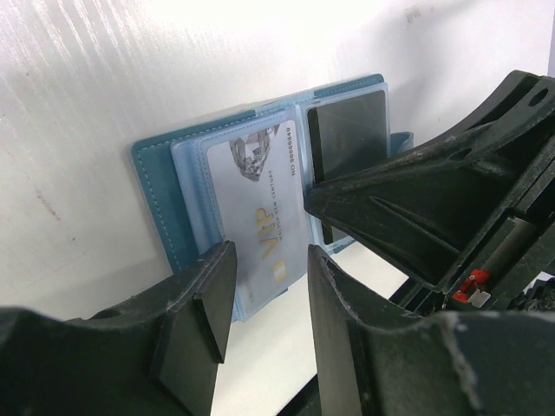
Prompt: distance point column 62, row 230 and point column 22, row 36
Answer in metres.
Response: roughly 0.065 m

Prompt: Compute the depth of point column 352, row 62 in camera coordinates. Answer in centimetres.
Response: The depth is 19.6 cm.

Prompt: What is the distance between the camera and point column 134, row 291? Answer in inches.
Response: 5.8 in from the camera.

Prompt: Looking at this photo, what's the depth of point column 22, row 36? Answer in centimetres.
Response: The depth is 10.5 cm.

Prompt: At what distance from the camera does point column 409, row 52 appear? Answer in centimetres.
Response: Approximately 22.8 cm.

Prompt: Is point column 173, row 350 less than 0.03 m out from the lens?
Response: No

